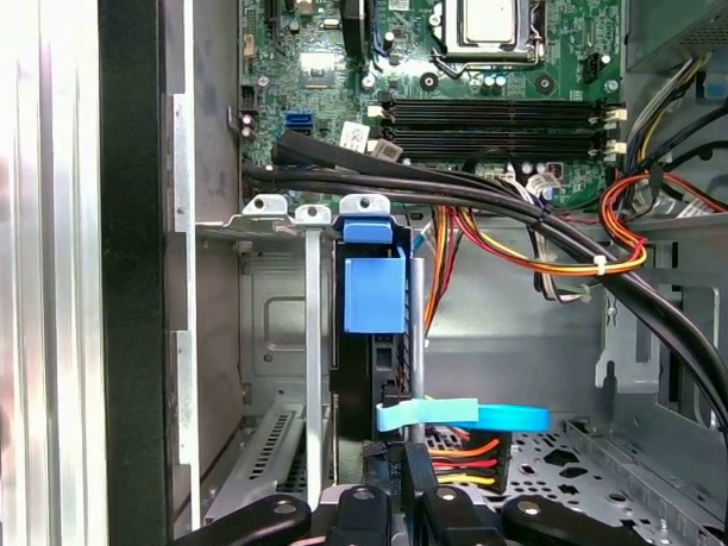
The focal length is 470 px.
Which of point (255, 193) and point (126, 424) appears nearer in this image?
point (126, 424)

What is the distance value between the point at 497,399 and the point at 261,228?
0.212 m

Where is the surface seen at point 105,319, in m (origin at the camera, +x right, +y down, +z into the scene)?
(-0.081, 0.014, 0.146)

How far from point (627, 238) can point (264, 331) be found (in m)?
0.225

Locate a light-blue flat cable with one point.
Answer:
(463,416)

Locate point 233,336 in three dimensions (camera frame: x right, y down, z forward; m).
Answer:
(-0.082, 0.040, 0.296)

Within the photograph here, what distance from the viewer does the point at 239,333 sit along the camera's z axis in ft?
1.022

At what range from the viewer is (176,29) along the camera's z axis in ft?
0.488

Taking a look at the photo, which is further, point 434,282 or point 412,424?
point 434,282

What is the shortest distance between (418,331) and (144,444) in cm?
9.8

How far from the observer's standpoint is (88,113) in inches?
12.42

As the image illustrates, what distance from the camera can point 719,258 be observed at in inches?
8.64

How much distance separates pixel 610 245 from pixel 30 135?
1.270 ft

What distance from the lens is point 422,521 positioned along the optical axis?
0.368 feet

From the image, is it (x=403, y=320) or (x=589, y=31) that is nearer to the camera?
(x=403, y=320)

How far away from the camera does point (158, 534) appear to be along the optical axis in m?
0.149

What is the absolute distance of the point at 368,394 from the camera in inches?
6.61

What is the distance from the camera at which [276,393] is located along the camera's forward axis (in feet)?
1.038
